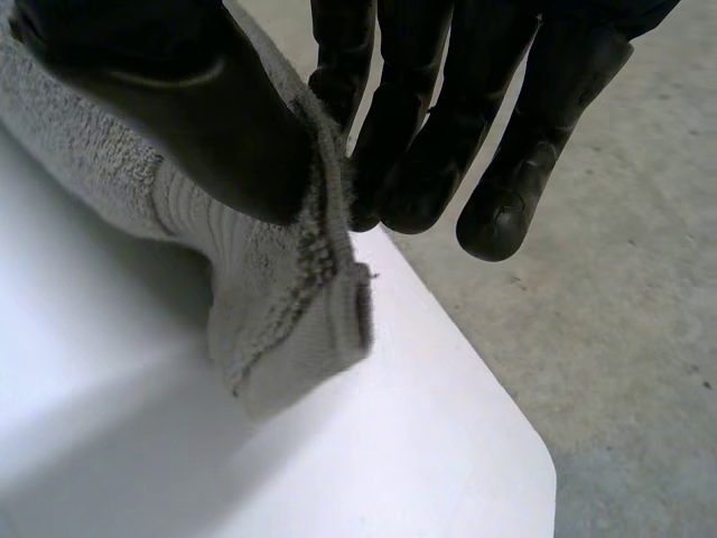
The spot at [670, 380] sits 540 mm from the camera.
Measured in 3D, the distance from the spot at [576, 340] to the spot at [670, 380] is 114 mm.
Seen from the camera, the spot at [171, 319] lies at a depth of 276 mm.
